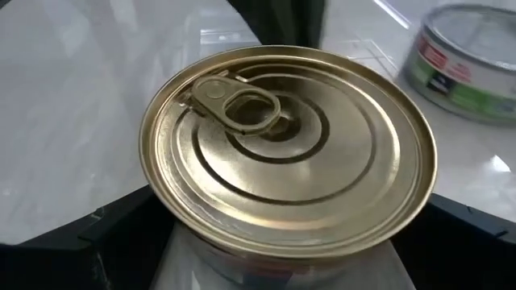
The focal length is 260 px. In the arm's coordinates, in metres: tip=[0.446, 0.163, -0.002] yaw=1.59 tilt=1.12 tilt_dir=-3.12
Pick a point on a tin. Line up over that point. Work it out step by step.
Tin: at (289, 157)
Spot straight below the gripper: (282, 189)
Gap right in the picture ≈ 0.000 m
Gap up in the picture ≈ -0.010 m (as if seen from straight overhead; perspective puts the point's pixel above the landing spot)
Picture right, in the arm's axes = (cos(yaw), sin(yaw)) = (cos(1.59), sin(1.59)) = (-0.019, 1.000)
Picture up, in the arm's axes = (-sin(yaw), cos(yaw)) = (-1.000, -0.019)
Move = gap right × picture right + gap up × picture up = 0.000 × (-0.019, 1.000) + (-0.010) × (-1.000, -0.019) = (0.010, 0.000) m
New position = tip + move = (0.446, 0.163) + (0.010, 0.000) = (0.456, 0.163) m
Length of the move = √(0.010² + 0.000²) = 0.010 m
Already lined up (within 0.02 m)? 0.010 < 0.02, so yes
